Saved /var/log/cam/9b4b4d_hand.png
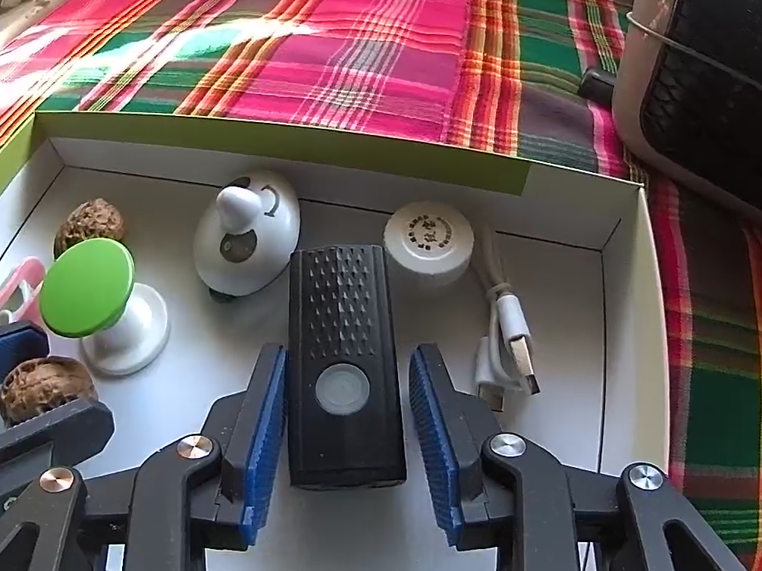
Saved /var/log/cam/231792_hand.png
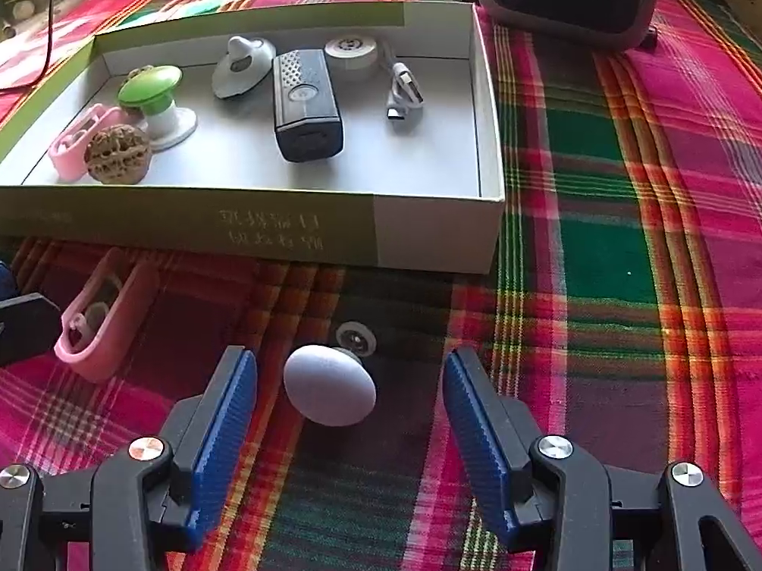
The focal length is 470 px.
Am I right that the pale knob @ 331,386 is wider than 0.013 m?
yes
